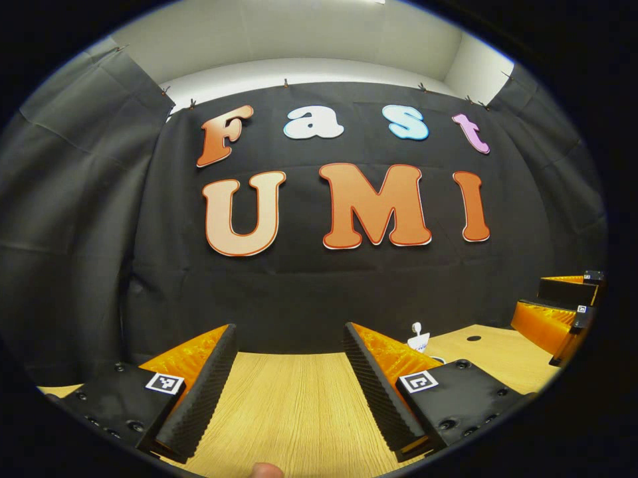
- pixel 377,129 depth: 84 cm.
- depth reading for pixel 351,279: 75 cm.
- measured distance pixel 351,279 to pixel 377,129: 76 cm.
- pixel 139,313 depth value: 70 cm.
